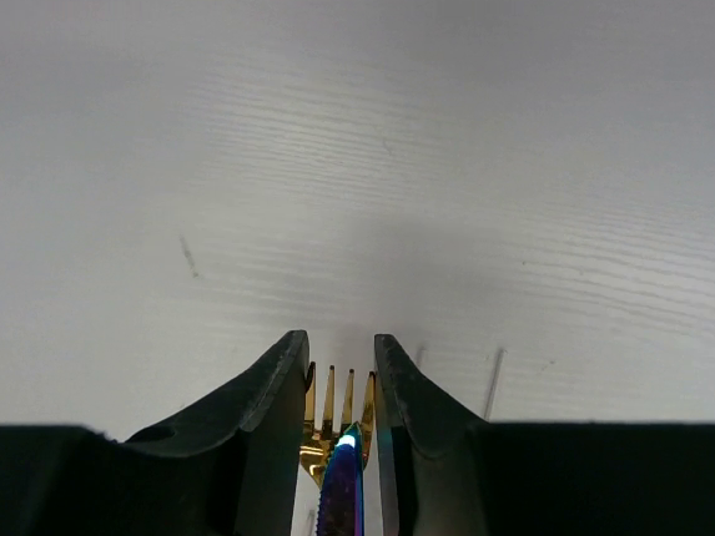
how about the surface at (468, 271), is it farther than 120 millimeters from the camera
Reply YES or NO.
YES

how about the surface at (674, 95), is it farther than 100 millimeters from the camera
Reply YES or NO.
YES

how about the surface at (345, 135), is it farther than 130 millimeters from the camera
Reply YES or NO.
YES

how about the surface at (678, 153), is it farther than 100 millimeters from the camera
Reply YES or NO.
YES

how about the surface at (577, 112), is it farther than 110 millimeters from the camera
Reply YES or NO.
YES

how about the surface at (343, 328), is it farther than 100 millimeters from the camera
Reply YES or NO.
YES

